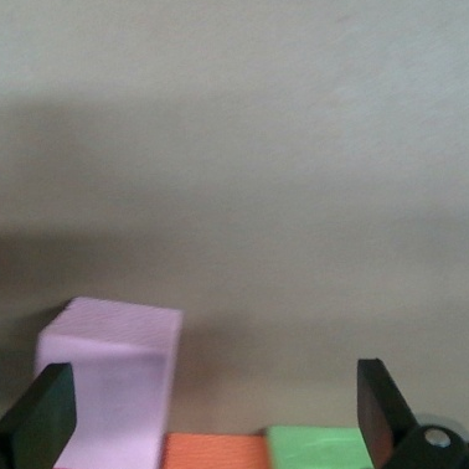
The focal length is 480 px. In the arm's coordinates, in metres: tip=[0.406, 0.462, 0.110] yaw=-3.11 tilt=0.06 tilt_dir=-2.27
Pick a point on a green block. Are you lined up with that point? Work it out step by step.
Green block: pixel (312, 457)
Where the gripper would land: (221, 283)
Error right in the image: about 0.050 m
Error up in the image: about -0.098 m
Image right, in the arm's axes = (cos(yaw), sin(yaw)) = (cos(-3.11), sin(-3.11)) = (-1.000, -0.032)
Image up, in the arm's axes = (-sin(yaw), cos(yaw)) = (0.032, -1.000)
Move = error right * image right + error up * image up = 0.050 * (-1.000, -0.032) + (-0.098) * (0.032, -1.000) = (-0.053, 0.096) m
Target = tip + move = (0.406, 0.462) + (-0.053, 0.096) = (0.353, 0.558) m
Length of the move = sqrt((-0.053)^2 + 0.096^2) = 0.110 m
Lined up (within 0.02 m)? 0.110 >= 0.02, so no
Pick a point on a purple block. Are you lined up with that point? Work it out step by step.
Purple block: pixel (120, 345)
Where the gripper would land: (221, 283)
Error right in the image: about -0.044 m
Error up in the image: about -0.014 m
Image right, in the arm's axes = (cos(yaw), sin(yaw)) = (cos(-3.11), sin(-3.11)) = (-1.000, -0.032)
Image up, in the arm's axes = (-sin(yaw), cos(yaw)) = (0.032, -1.000)
Move = error right * image right + error up * image up = -0.044 * (-1.000, -0.032) + (-0.014) * (0.032, -1.000) = (0.044, 0.015) m
Target = tip + move = (0.406, 0.462) + (0.044, 0.015) = (0.450, 0.477) m
Length of the move = sqrt(0.044^2 + 0.015^2) = 0.046 m
Lined up (within 0.02 m)? 0.046 >= 0.02, so no
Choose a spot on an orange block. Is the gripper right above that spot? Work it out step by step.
Orange block: pixel (199, 459)
Where the gripper would land: (221, 283)
Error right in the image: about -0.013 m
Error up in the image: about -0.098 m
Image right, in the arm's axes = (cos(yaw), sin(yaw)) = (cos(-3.11), sin(-3.11)) = (-1.000, -0.032)
Image up, in the arm's axes = (-sin(yaw), cos(yaw)) = (0.032, -1.000)
Move = error right * image right + error up * image up = -0.013 * (-1.000, -0.032) + (-0.098) * (0.032, -1.000) = (0.010, 0.098) m
Target = tip + move = (0.406, 0.462) + (0.010, 0.098) = (0.416, 0.560) m
Length of the move = sqrt(0.010^2 + 0.098^2) = 0.099 m
Lined up (within 0.02 m)? 0.099 >= 0.02, so no
